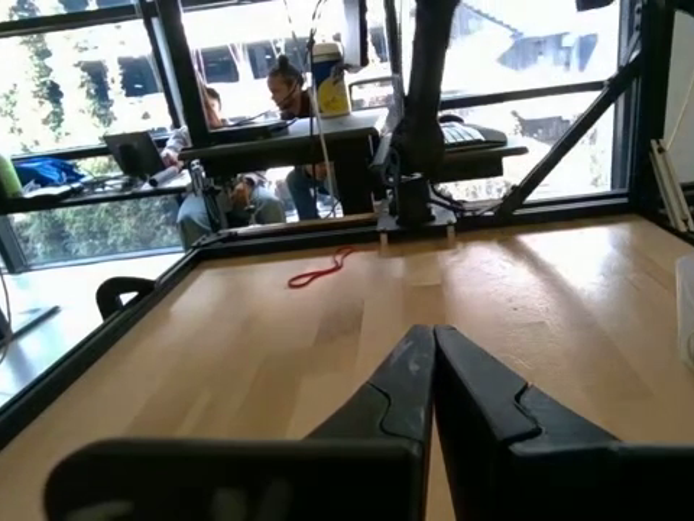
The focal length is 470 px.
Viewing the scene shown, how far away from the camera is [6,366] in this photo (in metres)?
2.675

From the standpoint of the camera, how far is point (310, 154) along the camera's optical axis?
104.6cm

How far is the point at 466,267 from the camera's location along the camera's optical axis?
0.612m

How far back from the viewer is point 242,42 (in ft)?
8.837

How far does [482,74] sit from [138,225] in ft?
8.413

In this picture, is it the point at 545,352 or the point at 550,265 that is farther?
the point at 550,265

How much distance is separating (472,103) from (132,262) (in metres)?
2.627

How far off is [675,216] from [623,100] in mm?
203

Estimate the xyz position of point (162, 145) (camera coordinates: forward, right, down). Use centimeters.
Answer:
(223.6, -83.9, -52.7)

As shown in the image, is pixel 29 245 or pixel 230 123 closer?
pixel 230 123

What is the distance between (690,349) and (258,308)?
1.493 feet

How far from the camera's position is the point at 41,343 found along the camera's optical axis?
2881mm

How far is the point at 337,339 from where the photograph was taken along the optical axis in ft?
1.600

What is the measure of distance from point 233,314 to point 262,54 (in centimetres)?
247.2

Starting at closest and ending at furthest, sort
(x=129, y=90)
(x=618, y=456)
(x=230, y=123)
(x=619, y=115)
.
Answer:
(x=618, y=456) < (x=619, y=115) < (x=230, y=123) < (x=129, y=90)

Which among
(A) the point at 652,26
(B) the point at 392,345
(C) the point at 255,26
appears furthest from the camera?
(C) the point at 255,26

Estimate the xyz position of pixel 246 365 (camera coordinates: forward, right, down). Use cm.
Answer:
(46.8, -9.7, 10.3)

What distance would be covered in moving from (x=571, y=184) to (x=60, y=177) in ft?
8.001

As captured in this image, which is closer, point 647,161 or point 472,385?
point 472,385

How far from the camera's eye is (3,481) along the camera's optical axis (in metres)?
0.369

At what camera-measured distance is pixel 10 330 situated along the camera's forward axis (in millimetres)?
2965

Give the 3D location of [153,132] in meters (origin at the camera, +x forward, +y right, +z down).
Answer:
(2.224, -0.873, -0.583)

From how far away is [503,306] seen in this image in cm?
49.6
